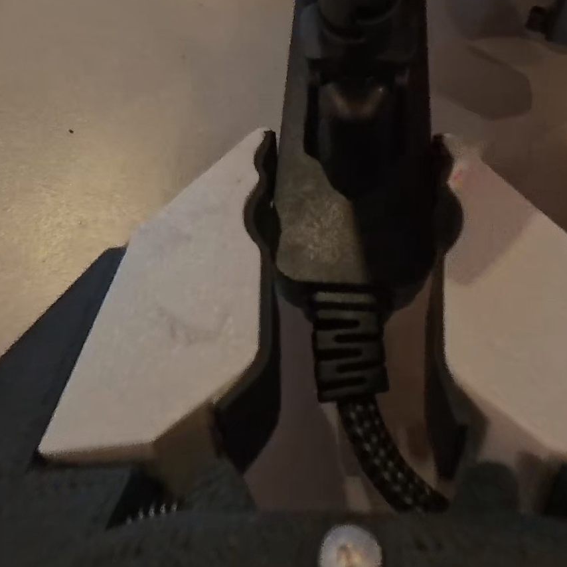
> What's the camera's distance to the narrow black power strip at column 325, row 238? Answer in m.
It's 0.110 meters away.
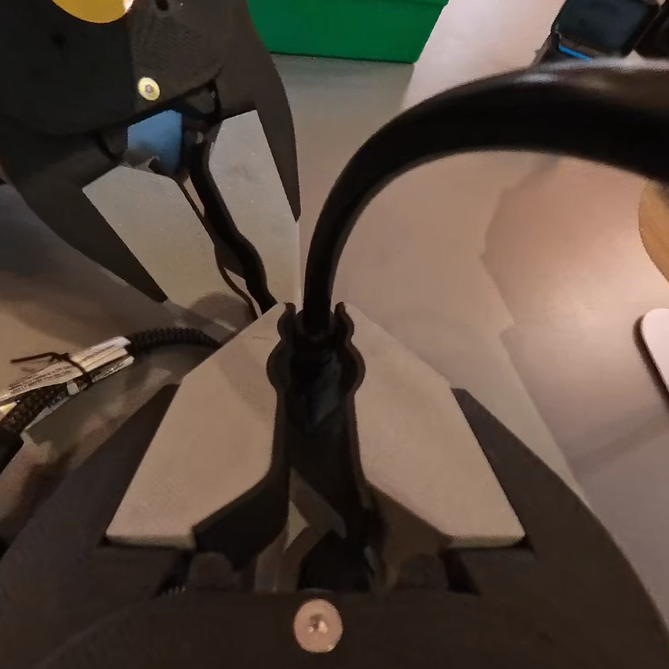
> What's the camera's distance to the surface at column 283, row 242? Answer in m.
It's 0.156 meters away.
